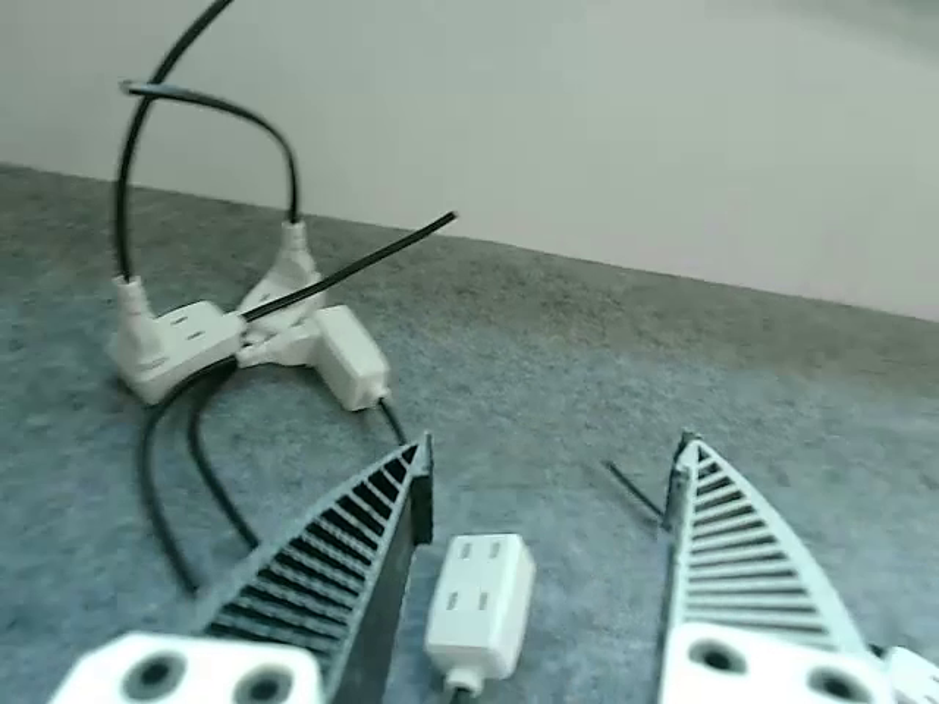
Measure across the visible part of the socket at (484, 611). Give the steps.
True size ~ 3.6 cm
Endpoints: (431, 602), (526, 619)
Size in the image = sqrt((526 - 431)**2 + (619 - 602)**2) = 97 px
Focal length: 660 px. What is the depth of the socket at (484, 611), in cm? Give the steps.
Depth = focal length * true size / size in the image = 660 * 3.6 / 97 = 24.5 cm
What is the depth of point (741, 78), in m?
0.45
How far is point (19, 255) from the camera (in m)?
0.38
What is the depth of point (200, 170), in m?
0.43
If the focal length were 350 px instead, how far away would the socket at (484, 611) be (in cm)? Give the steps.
Depth = focal length * true size / size in the image = 350 * 3.6 / 97 = 13.0 cm
